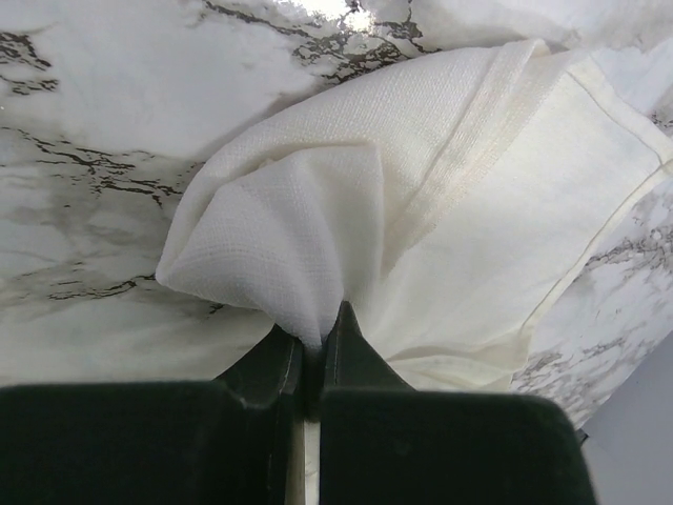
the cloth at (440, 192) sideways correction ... Right: 1.7 in.
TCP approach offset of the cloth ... 1.3 in.
